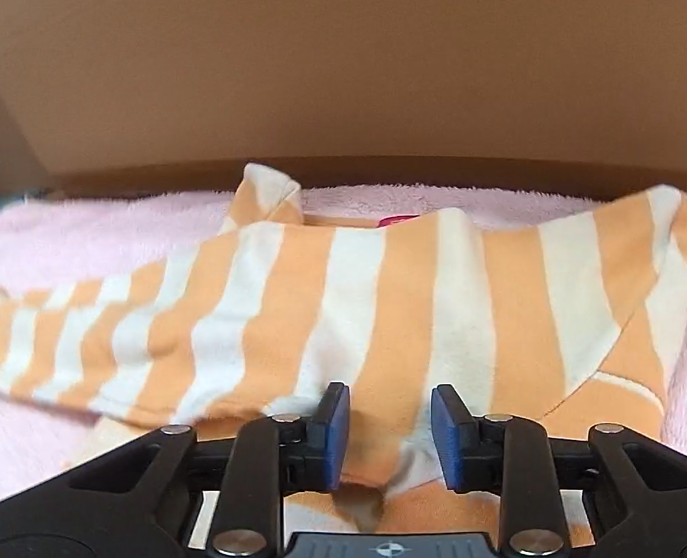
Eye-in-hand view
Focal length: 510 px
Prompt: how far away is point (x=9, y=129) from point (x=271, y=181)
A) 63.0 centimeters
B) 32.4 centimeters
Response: B

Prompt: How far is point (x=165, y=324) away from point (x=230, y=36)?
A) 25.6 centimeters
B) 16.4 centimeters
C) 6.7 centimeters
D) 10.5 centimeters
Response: B

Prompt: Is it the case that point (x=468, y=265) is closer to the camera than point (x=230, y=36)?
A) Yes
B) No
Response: A

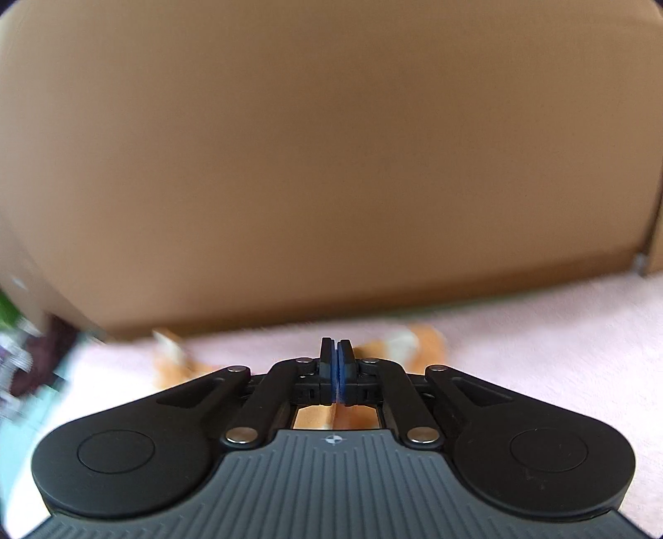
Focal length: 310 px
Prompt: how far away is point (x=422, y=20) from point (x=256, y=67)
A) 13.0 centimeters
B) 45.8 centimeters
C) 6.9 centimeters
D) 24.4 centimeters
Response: C

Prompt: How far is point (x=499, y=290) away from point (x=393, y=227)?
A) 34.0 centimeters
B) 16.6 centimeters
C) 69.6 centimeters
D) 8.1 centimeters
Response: D

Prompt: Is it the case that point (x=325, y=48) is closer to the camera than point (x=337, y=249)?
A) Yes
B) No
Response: A

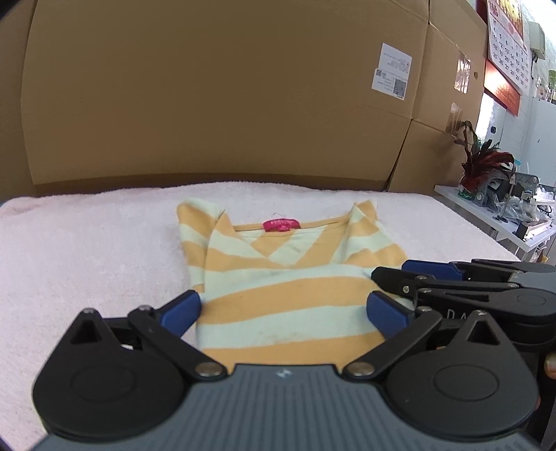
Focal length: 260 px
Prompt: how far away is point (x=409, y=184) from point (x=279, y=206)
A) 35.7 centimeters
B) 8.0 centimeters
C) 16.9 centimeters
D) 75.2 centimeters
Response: A

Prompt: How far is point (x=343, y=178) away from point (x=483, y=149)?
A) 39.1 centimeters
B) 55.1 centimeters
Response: A

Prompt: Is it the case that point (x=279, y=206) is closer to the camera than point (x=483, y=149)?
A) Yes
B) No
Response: A

